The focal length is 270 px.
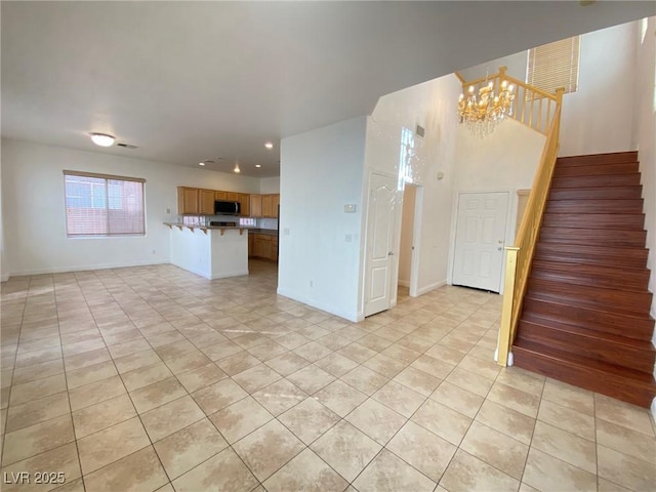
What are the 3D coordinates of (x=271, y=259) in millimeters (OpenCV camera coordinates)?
(-1853, 451, 8742)

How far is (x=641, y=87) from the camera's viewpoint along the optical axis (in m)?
4.08

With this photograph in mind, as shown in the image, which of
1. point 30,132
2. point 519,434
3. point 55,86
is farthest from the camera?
point 30,132

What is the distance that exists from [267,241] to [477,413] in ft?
24.7

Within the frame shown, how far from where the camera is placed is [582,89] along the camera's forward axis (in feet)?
17.0

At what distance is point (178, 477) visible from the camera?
1.47 metres

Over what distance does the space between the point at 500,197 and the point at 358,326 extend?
3.99 meters

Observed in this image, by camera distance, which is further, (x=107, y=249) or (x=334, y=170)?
(x=107, y=249)

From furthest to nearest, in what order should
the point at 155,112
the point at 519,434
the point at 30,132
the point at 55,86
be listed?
the point at 30,132 → the point at 155,112 → the point at 55,86 → the point at 519,434

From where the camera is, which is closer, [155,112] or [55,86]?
[55,86]

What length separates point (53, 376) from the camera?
2326 millimetres

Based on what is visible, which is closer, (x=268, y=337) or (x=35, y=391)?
(x=35, y=391)

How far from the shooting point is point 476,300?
489 centimetres

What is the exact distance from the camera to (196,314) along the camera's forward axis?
382cm

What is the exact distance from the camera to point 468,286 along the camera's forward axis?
225 inches

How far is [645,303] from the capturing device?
2.64m

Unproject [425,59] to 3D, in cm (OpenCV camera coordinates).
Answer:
(82, -156, 225)

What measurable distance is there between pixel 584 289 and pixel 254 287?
16.1 feet

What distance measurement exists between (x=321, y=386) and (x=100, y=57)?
346 centimetres

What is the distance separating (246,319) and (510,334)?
3.15 metres

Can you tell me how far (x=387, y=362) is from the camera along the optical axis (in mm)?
2725

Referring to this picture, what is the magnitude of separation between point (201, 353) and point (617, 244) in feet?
16.1

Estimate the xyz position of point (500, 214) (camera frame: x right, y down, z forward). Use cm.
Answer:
(339, -61, 527)
